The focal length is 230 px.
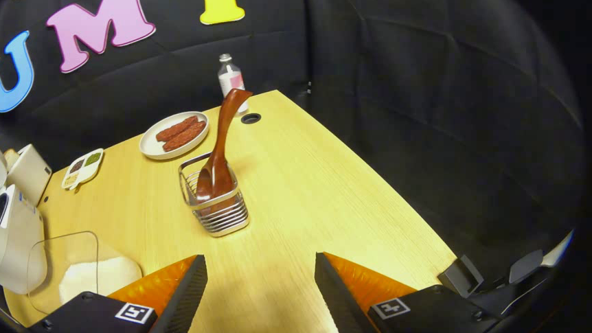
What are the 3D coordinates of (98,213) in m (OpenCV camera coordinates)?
(-0.424, 0.125, 0.328)

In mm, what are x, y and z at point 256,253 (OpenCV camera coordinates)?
(-53, 144, 296)

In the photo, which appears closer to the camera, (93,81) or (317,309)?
(317,309)

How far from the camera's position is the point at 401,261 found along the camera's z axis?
27.4 centimetres

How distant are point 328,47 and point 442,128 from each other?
58.3 cm

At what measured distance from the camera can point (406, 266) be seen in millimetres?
266

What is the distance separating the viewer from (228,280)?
0.851 feet

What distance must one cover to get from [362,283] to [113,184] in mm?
559

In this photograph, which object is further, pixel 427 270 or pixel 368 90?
pixel 368 90

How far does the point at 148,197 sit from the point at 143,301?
1.250 feet

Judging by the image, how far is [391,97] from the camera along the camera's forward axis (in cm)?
76.4

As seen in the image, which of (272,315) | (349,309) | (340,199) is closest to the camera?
(349,309)

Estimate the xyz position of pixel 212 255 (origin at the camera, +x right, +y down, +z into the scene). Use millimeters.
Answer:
(-120, 153, 290)

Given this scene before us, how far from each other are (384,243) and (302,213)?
0.475ft

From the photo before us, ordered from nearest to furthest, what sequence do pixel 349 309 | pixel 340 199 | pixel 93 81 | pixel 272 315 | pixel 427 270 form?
1. pixel 349 309
2. pixel 272 315
3. pixel 427 270
4. pixel 340 199
5. pixel 93 81

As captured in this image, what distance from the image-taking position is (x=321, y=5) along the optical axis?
68.3cm

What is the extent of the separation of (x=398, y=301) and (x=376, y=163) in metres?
0.962

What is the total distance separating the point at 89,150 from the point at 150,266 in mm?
649

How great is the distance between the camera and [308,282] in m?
0.260

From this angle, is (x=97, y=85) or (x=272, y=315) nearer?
(x=272, y=315)

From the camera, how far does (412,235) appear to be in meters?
0.305

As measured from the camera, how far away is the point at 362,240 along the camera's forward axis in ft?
1.005

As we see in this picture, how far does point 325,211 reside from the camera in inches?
13.85
